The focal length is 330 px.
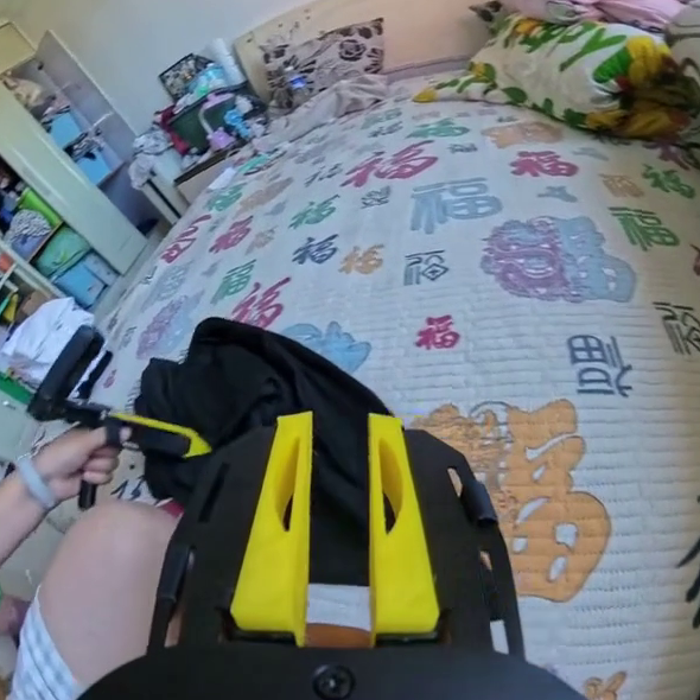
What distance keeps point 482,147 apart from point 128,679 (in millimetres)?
758

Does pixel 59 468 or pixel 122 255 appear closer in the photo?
pixel 59 468

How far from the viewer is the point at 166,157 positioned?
1.672 meters

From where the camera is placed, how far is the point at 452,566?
0.060 metres

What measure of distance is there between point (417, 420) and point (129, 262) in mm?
2660

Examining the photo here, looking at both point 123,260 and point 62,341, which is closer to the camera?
point 62,341

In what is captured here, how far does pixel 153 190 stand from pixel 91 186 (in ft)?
2.176

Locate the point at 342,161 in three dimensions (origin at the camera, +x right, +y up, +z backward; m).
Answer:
(-0.016, 0.448, -0.751)

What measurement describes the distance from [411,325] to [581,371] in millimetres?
168

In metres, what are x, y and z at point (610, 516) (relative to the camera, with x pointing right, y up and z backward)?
(0.184, -0.103, -0.171)

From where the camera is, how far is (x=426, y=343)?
31.9 centimetres

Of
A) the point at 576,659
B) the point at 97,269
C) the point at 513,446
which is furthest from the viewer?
the point at 97,269

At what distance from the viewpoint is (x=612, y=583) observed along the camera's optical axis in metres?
0.143

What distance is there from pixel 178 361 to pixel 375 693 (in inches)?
20.73

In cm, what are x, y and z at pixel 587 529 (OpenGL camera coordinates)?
(16.6, -11.2, -17.2)

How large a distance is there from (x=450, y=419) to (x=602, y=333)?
0.167 meters

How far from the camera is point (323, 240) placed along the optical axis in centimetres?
51.7

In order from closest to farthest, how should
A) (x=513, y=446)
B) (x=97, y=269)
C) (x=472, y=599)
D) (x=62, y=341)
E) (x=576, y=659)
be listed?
(x=472, y=599)
(x=576, y=659)
(x=513, y=446)
(x=62, y=341)
(x=97, y=269)

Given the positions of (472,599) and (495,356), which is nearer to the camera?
(472,599)

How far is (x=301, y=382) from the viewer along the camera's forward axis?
31.0 cm

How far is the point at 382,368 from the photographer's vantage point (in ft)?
1.048

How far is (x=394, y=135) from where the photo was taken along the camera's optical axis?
0.761 metres

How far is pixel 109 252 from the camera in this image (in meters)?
2.031
